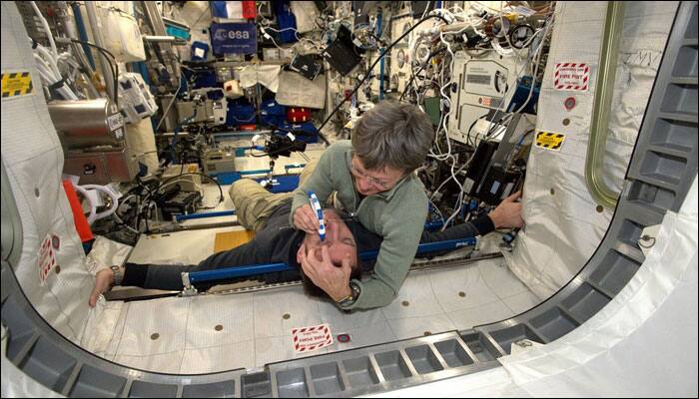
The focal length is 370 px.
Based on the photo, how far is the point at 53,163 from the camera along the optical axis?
1083mm

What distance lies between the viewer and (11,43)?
918mm

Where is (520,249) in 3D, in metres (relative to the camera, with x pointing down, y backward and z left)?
(0.24, -1.77, -0.83)

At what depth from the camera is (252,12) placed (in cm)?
637

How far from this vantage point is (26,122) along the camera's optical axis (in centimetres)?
97

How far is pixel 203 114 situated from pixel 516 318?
4.75 meters

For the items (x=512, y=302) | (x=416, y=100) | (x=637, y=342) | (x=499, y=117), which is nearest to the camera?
(x=637, y=342)

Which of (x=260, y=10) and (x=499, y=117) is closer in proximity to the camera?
(x=499, y=117)

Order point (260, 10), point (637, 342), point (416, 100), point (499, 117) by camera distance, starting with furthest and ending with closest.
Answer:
1. point (260, 10)
2. point (416, 100)
3. point (499, 117)
4. point (637, 342)

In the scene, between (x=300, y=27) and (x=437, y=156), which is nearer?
(x=437, y=156)

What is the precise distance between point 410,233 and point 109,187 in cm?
178

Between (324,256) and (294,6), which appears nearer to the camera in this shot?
(324,256)

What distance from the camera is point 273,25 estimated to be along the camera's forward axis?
672 cm

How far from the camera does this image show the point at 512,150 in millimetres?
2051

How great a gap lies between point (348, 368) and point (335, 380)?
53 millimetres

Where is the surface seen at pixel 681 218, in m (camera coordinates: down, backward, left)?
(0.04, -0.82, -0.74)

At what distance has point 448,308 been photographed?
1.57 m

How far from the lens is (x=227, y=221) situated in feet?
10.1

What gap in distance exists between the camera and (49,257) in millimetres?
1102

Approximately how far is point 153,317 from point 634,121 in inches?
75.2

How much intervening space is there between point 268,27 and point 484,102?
5253mm

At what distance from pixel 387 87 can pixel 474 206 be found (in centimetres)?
205

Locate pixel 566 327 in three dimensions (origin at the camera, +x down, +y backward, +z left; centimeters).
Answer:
(43, -123, -73)
